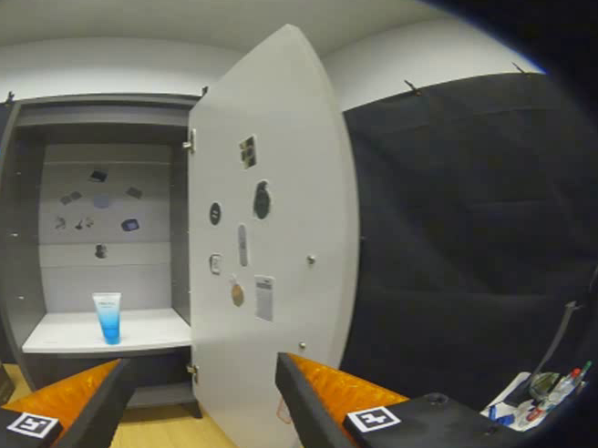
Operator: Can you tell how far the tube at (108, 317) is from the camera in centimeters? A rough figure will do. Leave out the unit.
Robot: 50
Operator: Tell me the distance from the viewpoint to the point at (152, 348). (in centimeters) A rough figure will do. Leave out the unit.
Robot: 57
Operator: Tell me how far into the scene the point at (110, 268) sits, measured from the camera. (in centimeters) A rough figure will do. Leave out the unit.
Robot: 76
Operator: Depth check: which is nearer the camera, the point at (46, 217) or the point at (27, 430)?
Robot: point at (27, 430)
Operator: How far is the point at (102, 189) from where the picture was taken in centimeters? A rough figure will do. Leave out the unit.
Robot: 75
